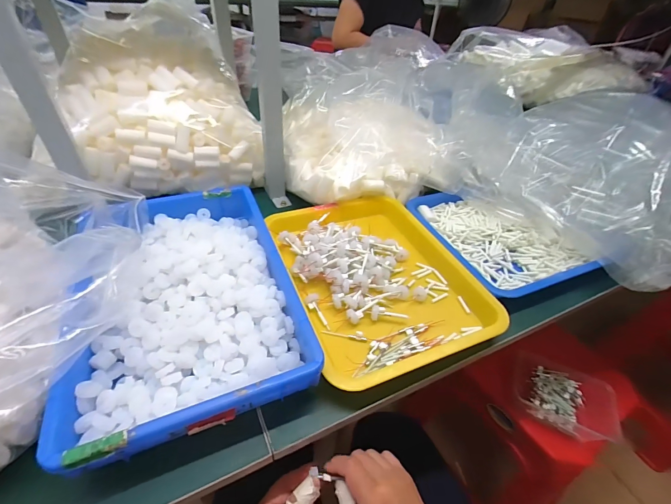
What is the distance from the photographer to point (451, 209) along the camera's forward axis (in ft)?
2.098

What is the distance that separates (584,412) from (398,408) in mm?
529

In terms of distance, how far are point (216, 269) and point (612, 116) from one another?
32.72 inches

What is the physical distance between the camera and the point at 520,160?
0.623 meters

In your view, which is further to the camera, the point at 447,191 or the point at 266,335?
the point at 447,191

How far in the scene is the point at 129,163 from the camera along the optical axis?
21.51 inches

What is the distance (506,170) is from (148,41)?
2.149ft

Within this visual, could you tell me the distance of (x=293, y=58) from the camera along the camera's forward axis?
3.567 feet

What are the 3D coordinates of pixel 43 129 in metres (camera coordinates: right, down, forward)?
(-0.377, -0.157, 0.434)

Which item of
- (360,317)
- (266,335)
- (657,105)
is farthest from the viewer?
(657,105)

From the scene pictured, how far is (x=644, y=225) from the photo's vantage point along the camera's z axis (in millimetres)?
497

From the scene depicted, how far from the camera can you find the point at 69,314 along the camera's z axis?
365 millimetres

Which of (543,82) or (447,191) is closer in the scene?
(447,191)

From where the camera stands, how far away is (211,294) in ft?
1.381

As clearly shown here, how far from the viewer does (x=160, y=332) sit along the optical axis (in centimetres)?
38.4

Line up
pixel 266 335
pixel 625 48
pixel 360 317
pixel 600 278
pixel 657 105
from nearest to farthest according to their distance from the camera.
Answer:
pixel 266 335 < pixel 360 317 < pixel 600 278 < pixel 657 105 < pixel 625 48

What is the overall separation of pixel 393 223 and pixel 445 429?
25.60 inches

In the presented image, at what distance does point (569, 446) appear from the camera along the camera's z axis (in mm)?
594

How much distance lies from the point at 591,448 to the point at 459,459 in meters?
0.399

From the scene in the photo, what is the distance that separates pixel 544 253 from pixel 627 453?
0.843 metres

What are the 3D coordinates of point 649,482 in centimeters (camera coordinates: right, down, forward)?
(84.9, 62.4, 91.2)

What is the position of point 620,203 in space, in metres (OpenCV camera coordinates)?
(0.458, -0.077, 0.541)

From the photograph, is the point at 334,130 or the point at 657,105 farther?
the point at 657,105
